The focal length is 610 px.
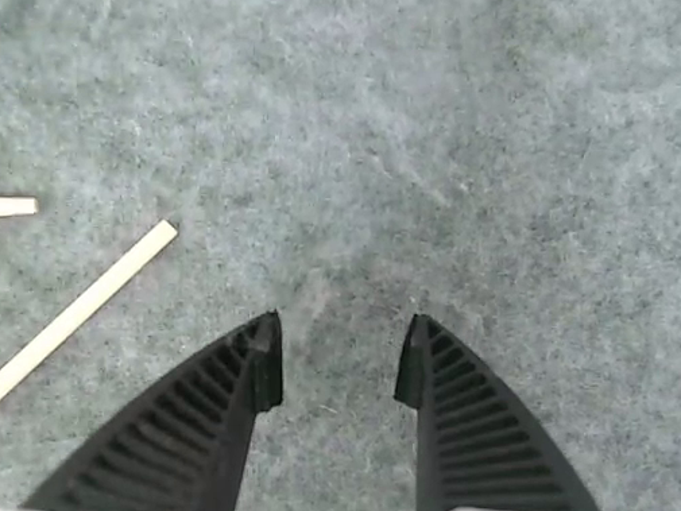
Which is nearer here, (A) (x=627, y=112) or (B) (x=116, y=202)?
(B) (x=116, y=202)

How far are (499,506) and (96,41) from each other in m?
0.153

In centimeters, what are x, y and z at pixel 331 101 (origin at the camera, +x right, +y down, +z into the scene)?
(-0.3, -4.4, 17.5)

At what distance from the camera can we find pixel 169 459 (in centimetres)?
8.7

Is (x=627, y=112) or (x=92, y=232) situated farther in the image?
(x=627, y=112)

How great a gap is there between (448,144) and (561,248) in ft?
0.147

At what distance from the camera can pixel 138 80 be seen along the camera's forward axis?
0.550 feet

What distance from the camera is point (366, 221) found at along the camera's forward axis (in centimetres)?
17.2

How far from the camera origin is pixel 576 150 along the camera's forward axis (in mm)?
183

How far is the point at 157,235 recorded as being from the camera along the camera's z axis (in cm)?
16.2

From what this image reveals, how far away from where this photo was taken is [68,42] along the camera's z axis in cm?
16.6

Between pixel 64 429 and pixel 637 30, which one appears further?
pixel 637 30

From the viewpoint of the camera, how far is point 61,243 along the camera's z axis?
0.528 feet

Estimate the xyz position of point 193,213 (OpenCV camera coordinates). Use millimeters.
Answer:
(-41, -12, 167)

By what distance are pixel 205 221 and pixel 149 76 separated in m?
0.044

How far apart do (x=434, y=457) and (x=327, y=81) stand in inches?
4.51

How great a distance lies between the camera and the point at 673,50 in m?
0.192

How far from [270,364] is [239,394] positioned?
0.62 inches

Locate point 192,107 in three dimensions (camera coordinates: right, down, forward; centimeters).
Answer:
(-4.2, -4.2, 16.9)

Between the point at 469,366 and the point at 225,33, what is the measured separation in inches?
4.55

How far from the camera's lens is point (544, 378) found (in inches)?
6.89
